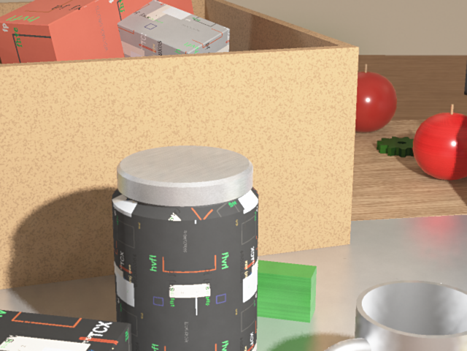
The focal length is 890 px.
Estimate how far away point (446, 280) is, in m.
0.70
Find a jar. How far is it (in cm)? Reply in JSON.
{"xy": [187, 249], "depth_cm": 49.7}
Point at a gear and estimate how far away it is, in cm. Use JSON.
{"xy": [395, 146], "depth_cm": 103.1}
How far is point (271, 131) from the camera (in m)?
0.71
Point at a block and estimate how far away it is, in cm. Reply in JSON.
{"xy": [286, 291], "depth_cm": 62.7}
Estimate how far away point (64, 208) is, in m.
0.68
